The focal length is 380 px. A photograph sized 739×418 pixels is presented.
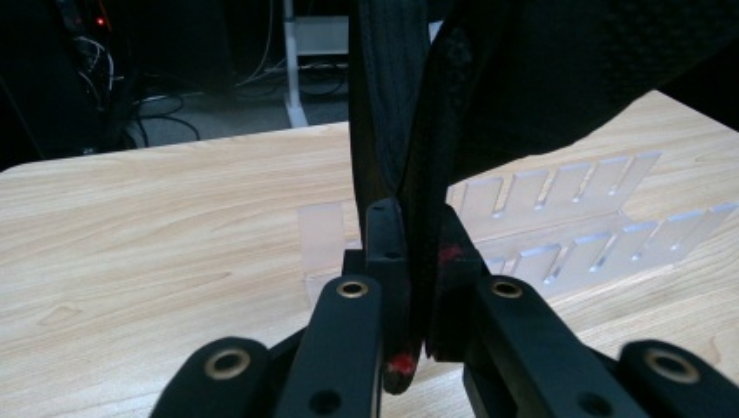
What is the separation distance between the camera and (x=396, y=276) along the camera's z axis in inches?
3.14

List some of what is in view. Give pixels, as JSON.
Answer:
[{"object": "black pouch", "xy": [556, 70]}]
